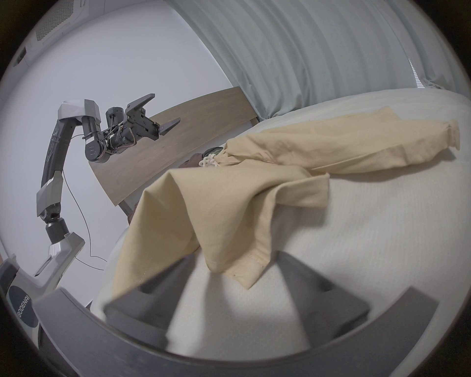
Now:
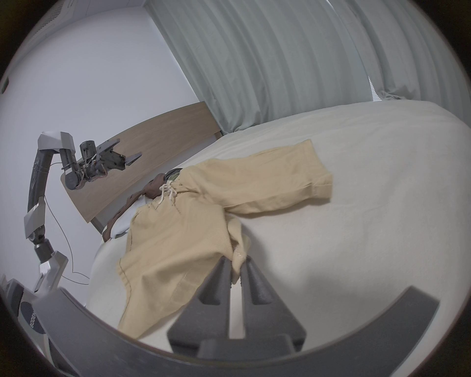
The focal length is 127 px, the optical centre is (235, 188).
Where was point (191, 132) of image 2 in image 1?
[226, 117]
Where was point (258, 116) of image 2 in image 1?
[299, 100]
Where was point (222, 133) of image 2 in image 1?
[259, 119]
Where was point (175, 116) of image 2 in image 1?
[210, 101]
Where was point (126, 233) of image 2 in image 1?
hidden
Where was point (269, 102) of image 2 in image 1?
[311, 84]
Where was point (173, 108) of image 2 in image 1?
[207, 93]
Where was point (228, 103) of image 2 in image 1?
[266, 87]
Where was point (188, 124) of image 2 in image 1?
[223, 108]
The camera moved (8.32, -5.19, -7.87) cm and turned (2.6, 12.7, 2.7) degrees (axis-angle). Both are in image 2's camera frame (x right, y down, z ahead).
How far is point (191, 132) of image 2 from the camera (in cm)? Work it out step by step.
Same point in image 1: (226, 117)
Lens distortion: too large to triangulate
Depth: about 113.8 cm
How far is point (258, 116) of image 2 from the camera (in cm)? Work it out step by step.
Same point in image 1: (299, 100)
Lens distortion: too large to triangulate
Depth: about 105.7 cm
